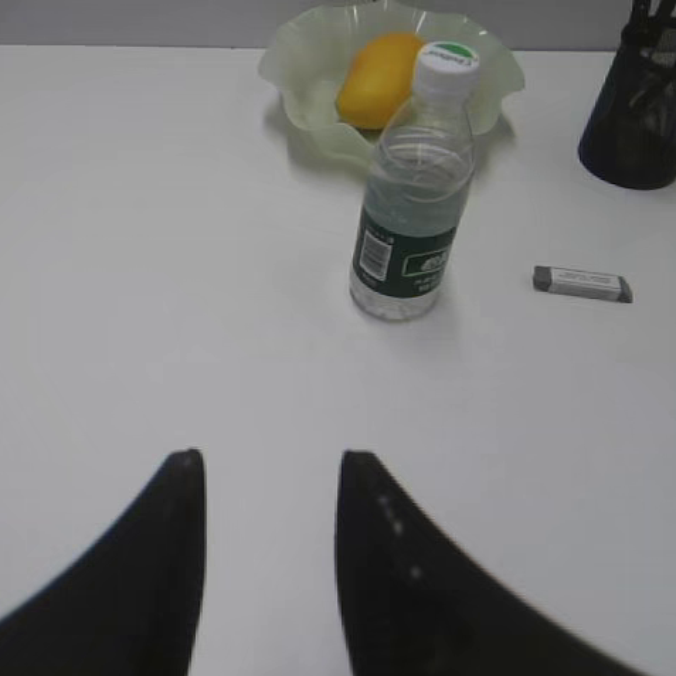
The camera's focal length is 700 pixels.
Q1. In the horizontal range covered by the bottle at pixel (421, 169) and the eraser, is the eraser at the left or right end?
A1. right

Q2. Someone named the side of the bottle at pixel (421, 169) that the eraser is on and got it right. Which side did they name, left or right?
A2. right

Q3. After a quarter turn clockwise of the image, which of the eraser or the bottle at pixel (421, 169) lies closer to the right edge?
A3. the bottle

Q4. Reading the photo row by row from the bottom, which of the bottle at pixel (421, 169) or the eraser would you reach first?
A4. the eraser

